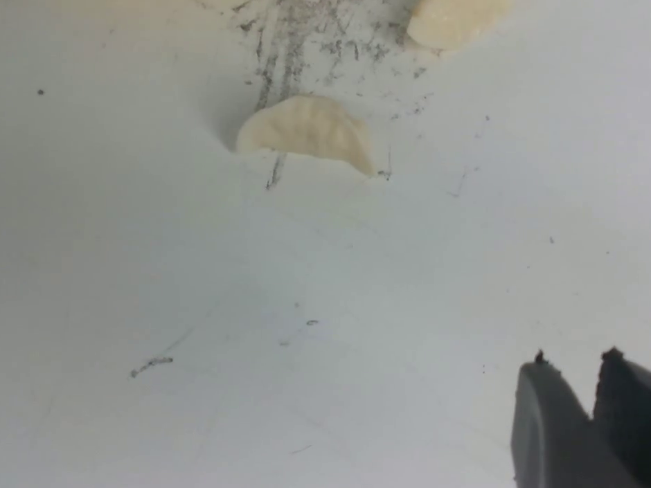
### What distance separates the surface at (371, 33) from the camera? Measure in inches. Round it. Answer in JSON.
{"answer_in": 12}

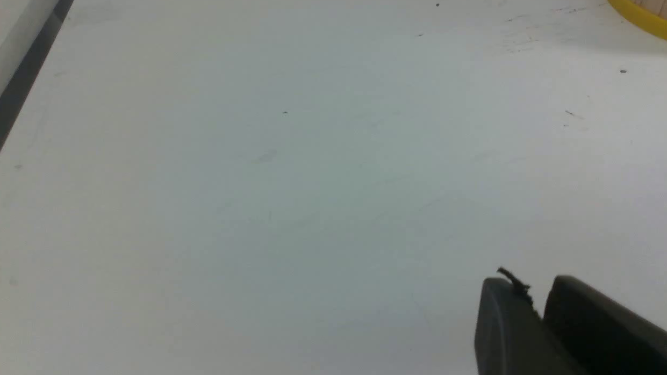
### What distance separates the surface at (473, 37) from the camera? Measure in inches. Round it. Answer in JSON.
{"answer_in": 17}

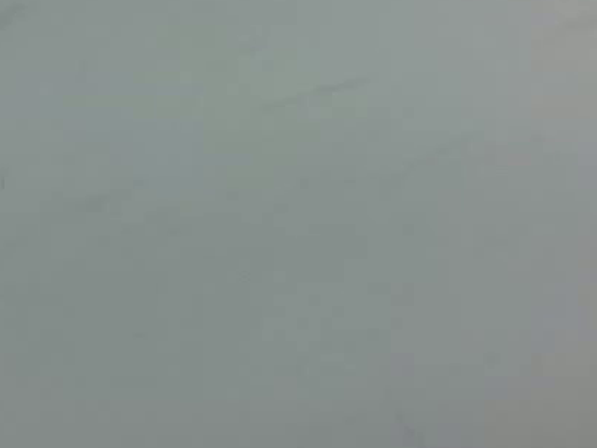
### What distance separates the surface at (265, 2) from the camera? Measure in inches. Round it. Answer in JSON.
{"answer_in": 14}

